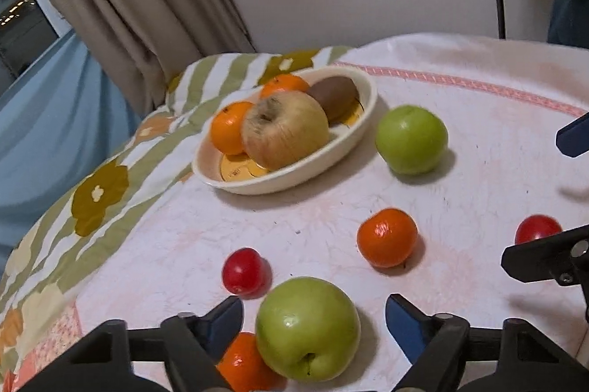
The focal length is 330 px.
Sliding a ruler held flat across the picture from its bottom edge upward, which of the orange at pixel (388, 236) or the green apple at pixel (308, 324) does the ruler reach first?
the green apple
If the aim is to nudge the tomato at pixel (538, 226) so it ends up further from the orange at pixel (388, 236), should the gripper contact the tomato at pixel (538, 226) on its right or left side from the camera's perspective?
left
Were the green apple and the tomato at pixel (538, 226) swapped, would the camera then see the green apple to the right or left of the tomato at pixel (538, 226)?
right
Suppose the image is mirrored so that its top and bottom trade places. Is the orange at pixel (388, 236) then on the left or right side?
right
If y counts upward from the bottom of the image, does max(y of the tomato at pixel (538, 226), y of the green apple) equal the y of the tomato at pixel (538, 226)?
yes
